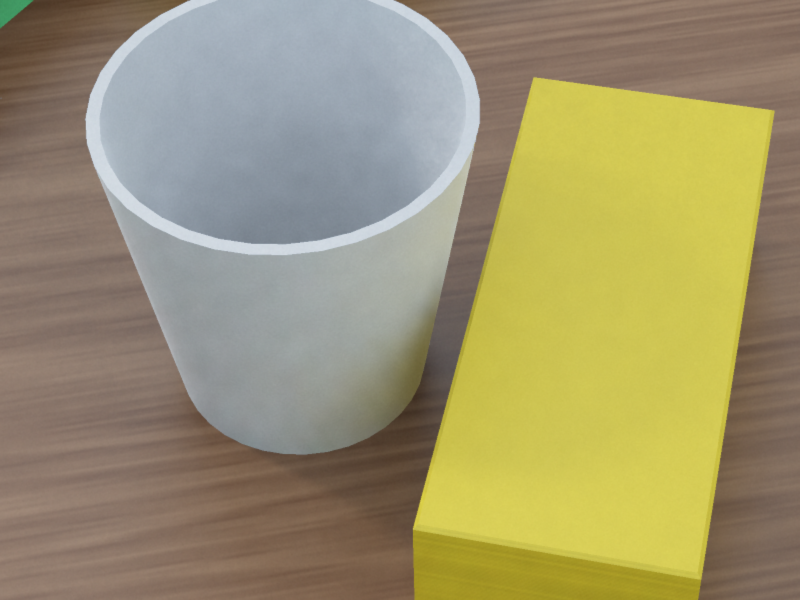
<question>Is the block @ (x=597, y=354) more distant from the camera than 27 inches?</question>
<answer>no</answer>
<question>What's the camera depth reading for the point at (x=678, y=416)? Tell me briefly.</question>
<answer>18.2 inches.</answer>
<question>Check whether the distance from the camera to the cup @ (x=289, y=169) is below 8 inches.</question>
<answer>no</answer>
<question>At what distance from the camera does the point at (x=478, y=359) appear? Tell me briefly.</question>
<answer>About 18.7 inches from the camera.</answer>
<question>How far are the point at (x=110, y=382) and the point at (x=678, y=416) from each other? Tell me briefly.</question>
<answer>Just about 5.9 inches.</answer>
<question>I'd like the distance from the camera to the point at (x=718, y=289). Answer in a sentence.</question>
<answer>The depth is 19.2 inches.</answer>
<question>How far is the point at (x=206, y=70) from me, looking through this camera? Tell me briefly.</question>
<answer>Approximately 19.9 inches.</answer>
